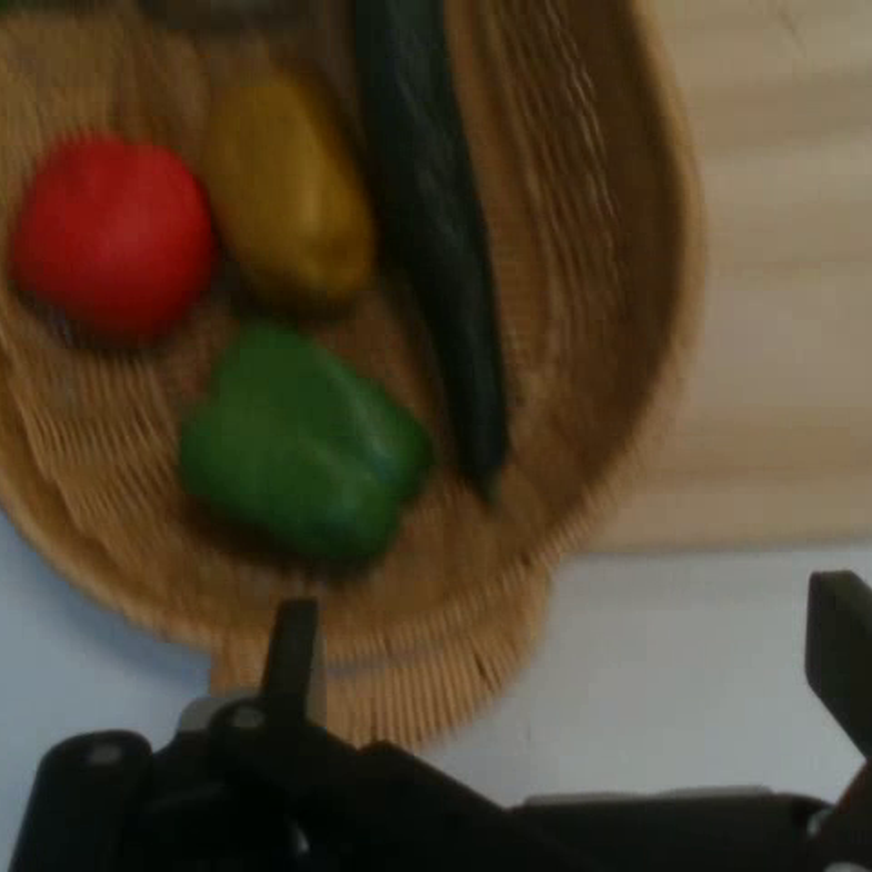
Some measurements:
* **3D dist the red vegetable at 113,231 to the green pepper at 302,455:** 10.7 centimeters
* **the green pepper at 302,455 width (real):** 8.2 centimeters
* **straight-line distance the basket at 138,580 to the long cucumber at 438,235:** 16.5 centimeters
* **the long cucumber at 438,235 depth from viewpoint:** 38.5 centimeters
